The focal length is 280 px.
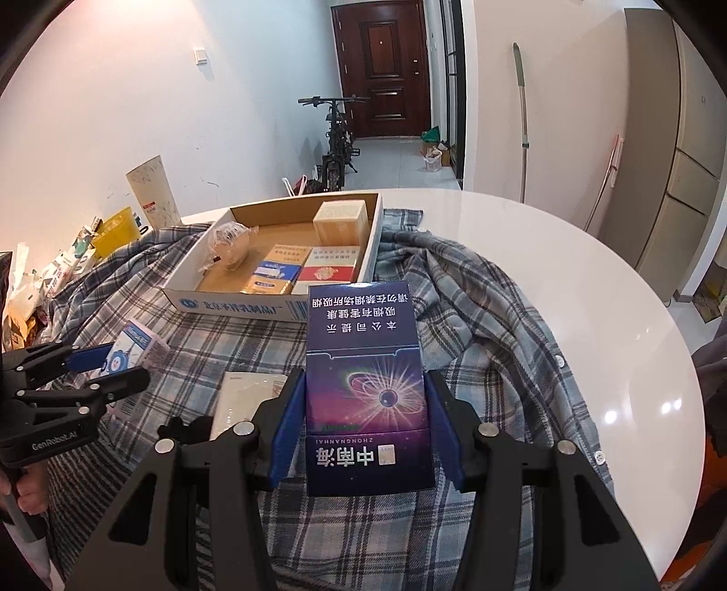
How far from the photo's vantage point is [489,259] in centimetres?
31.4

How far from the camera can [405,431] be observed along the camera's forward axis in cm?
9.9

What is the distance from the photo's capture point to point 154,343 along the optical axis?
0.529 ft

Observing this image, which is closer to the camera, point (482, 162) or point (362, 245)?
point (362, 245)

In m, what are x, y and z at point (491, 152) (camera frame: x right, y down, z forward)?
(0.663, -0.769, 1.167)

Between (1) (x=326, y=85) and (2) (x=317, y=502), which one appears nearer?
(2) (x=317, y=502)

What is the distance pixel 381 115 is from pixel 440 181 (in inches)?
75.45

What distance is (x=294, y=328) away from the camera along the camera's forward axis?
0.263m

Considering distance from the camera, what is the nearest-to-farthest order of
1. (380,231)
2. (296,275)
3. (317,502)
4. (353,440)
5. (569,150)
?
(353,440)
(317,502)
(296,275)
(380,231)
(569,150)

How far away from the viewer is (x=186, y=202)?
3.151 feet

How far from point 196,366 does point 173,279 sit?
12.0 cm

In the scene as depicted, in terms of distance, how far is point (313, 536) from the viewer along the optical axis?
12.8cm

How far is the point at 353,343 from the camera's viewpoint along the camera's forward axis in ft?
0.390

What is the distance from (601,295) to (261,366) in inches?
15.48

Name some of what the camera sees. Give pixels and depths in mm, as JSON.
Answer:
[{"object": "round white table", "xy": [568, 282], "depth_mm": 273}, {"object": "box", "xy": [236, 307], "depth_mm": 259}, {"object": "bicycle", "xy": [339, 137], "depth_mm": 2040}, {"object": "dark blue cigarette carton", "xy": [366, 396], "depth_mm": 107}]

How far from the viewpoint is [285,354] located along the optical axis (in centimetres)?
24.1

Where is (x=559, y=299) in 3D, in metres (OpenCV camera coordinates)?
(0.221, -0.004, 0.257)

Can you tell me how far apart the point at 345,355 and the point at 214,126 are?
1.450 meters
